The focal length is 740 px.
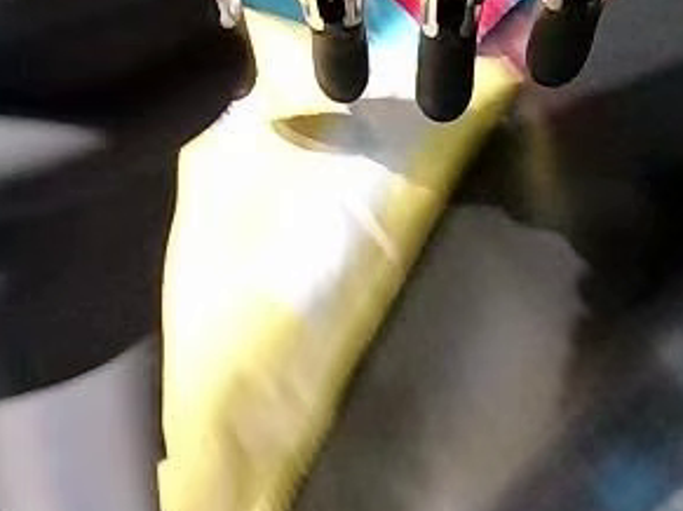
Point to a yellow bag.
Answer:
(296, 275)

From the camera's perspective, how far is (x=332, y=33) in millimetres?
169

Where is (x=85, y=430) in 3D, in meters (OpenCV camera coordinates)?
(-0.026, 0.018, 0.075)

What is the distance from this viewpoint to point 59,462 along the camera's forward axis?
2.95 inches

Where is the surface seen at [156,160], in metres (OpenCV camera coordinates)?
(-0.016, -0.008, 0.062)

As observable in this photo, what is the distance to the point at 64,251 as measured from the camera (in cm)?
6.2

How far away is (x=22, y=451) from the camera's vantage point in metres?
0.072

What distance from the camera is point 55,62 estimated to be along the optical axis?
0.172ft

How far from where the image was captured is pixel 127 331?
0.073m

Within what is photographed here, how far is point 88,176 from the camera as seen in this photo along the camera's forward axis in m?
0.058

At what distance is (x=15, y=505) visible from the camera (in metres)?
0.076
